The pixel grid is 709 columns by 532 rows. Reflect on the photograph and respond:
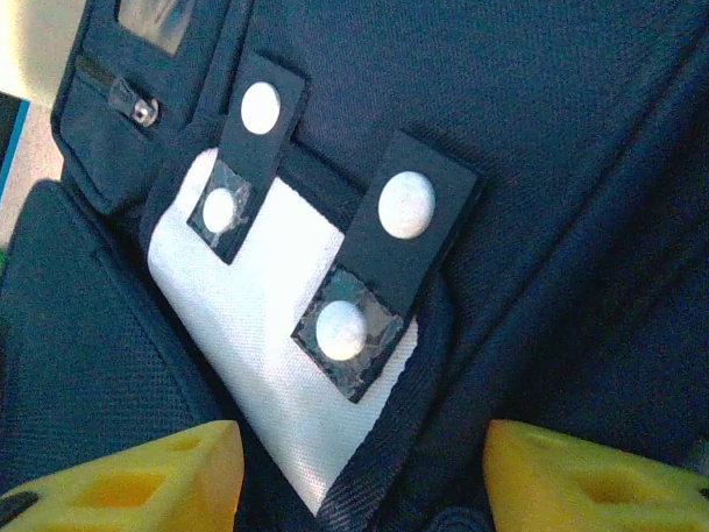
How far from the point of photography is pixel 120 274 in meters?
0.16

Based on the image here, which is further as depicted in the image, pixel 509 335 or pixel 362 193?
pixel 362 193

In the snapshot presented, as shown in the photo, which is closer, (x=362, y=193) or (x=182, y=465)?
(x=182, y=465)

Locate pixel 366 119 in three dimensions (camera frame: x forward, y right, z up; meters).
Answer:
(0.105, 0.003, 0.033)

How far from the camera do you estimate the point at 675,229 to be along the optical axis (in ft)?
0.24

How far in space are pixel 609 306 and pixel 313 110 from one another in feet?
0.26

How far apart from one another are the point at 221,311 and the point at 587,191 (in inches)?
3.65

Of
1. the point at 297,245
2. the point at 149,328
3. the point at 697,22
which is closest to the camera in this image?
the point at 697,22

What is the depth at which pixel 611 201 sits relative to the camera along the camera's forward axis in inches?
2.87

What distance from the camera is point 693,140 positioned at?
70mm

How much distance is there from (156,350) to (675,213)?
132mm

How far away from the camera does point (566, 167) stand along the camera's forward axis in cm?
7.8

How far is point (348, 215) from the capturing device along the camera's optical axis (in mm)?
103

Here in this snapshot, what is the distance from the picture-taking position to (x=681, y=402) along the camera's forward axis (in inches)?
2.83

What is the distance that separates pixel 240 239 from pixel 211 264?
0.044 ft

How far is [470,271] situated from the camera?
0.09 m

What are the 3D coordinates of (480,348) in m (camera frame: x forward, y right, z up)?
(0.084, 0.023, -0.015)

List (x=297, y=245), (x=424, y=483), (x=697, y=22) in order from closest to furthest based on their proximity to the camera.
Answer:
(x=697, y=22) < (x=424, y=483) < (x=297, y=245)

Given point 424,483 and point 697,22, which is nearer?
point 697,22

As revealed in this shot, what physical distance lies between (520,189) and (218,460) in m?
0.07

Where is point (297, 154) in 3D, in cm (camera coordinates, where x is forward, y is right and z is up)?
(11.6, -1.4, 2.8)

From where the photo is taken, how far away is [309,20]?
0.374 feet

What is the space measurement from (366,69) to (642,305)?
74 mm
